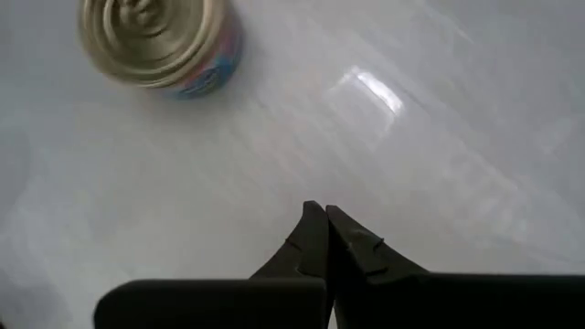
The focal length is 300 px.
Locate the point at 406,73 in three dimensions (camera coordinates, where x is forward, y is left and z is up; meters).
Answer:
(0.185, -0.070, 0.058)

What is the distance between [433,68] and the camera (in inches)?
7.19

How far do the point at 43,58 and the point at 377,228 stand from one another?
288 mm

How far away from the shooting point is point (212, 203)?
20.5cm

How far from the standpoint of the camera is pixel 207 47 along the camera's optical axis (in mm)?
163

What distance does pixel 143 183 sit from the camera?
21.5 centimetres

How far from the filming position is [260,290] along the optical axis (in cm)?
3.4

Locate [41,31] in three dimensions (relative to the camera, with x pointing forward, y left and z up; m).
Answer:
(0.235, 0.205, 0.108)

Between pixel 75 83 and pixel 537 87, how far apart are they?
1.052ft

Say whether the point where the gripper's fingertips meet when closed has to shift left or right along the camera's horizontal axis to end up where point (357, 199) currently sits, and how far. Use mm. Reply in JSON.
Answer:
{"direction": "right", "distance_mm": 29}

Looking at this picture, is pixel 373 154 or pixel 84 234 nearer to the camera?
pixel 373 154

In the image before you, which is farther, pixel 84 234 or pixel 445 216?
pixel 84 234

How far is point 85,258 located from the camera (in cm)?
22.1

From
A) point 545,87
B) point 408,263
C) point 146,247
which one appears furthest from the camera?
point 146,247

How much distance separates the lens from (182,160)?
210mm

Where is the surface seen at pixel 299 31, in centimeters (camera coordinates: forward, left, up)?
(19.9, -0.3, 9.1)

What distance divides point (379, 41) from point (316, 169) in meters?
0.09

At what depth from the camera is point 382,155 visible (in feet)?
0.61

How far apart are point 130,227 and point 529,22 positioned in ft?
0.97

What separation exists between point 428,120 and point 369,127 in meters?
0.04

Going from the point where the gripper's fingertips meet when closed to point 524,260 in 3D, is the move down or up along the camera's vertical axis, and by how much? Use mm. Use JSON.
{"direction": "down", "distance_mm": 37}

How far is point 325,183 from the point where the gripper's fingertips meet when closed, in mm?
84

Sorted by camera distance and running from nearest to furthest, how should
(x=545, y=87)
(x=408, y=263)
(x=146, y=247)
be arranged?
1. (x=408, y=263)
2. (x=545, y=87)
3. (x=146, y=247)

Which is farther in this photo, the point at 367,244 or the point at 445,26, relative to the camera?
the point at 445,26

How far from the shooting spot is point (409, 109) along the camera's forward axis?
0.605 feet

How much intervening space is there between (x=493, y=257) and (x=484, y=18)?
0.14 m

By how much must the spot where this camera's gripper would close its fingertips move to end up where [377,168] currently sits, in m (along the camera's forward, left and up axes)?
(0.077, -0.042, 0.016)
